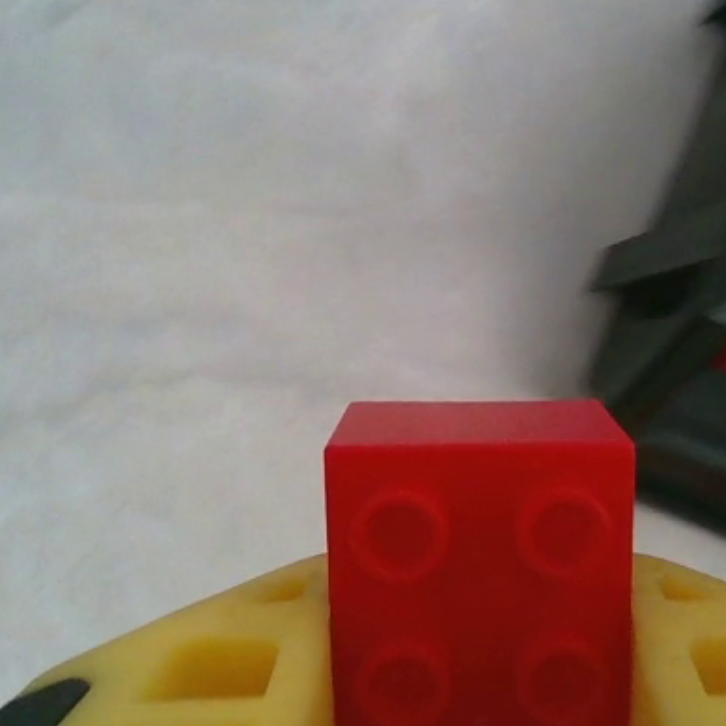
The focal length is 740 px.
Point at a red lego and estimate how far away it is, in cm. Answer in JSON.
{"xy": [478, 516], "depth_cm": 7.1}
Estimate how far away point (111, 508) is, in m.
0.183
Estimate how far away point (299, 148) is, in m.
0.197
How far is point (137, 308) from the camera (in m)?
0.187
